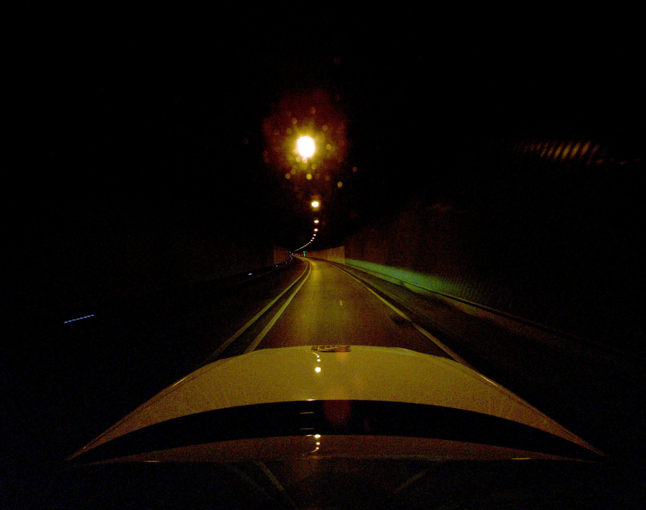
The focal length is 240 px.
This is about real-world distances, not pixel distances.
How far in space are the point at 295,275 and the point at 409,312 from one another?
1247cm

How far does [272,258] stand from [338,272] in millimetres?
13314

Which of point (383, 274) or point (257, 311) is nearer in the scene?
point (257, 311)

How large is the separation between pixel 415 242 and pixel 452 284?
291 cm

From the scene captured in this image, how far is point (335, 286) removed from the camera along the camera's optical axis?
11191mm

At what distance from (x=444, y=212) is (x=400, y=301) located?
113 inches

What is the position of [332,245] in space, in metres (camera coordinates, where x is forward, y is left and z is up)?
(49.87, -0.95, 1.62)

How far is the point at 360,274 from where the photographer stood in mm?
16231

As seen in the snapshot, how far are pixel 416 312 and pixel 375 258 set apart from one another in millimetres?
9707

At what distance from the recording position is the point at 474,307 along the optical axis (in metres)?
5.37

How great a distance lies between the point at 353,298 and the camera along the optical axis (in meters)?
8.34

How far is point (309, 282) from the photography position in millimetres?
13226

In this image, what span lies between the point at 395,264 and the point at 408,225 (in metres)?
2.23

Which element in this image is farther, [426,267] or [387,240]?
[387,240]

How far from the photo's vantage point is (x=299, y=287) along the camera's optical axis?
36.8 ft

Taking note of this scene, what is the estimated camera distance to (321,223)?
24891 mm

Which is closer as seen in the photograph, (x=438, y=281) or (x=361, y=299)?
(x=438, y=281)

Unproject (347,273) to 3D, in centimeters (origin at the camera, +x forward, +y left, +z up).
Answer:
(1931, -158, -156)

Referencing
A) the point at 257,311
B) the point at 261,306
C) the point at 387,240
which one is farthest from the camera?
the point at 387,240

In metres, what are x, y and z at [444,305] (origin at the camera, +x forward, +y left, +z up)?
(6.32, -3.05, -1.35)

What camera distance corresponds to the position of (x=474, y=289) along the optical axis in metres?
5.24

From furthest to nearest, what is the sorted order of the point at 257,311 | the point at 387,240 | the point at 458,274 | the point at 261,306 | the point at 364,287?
the point at 387,240, the point at 364,287, the point at 261,306, the point at 257,311, the point at 458,274

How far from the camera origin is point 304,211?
62.0 ft
